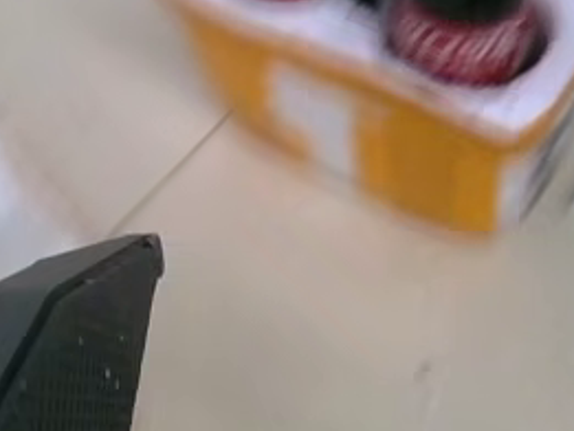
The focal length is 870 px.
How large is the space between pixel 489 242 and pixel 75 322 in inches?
11.95

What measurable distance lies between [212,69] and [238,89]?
1.4cm

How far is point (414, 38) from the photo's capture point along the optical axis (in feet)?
0.983

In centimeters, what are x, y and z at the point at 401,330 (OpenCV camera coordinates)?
(4.7, 4.7, 35.4)

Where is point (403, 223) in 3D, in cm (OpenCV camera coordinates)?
(5.1, 0.3, 37.9)

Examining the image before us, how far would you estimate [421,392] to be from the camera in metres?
0.339

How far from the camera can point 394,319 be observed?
356mm

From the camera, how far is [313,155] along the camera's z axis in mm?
394

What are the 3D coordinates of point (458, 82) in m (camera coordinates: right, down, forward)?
(0.060, -0.046, 0.299)

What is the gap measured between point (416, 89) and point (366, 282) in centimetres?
9.9

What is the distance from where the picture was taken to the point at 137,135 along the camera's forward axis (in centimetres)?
42.9

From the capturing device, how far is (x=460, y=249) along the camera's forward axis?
1.204ft

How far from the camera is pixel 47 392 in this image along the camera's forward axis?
74mm

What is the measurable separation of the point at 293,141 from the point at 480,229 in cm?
9.3

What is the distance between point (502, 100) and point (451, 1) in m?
0.038

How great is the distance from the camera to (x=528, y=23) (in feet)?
0.973

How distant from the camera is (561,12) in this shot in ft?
1.005
